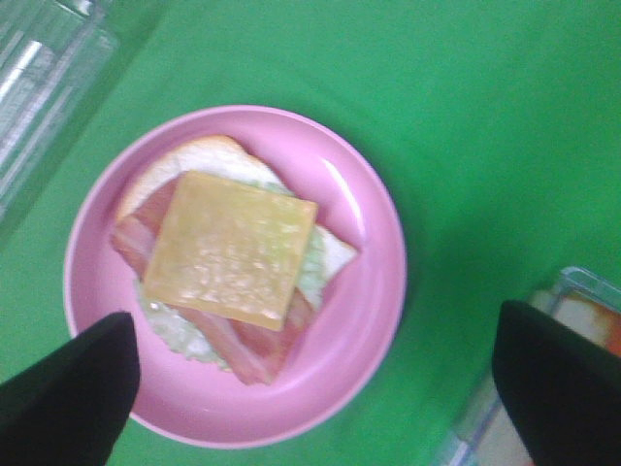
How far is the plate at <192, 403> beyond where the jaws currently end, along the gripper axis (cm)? 14.7 centimeters
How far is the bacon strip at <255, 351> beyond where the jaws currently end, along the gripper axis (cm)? 14.4 centimeters
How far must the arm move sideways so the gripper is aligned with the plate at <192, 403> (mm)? left 72 millimeters
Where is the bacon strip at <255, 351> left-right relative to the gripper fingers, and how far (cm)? left 3.0 centimeters
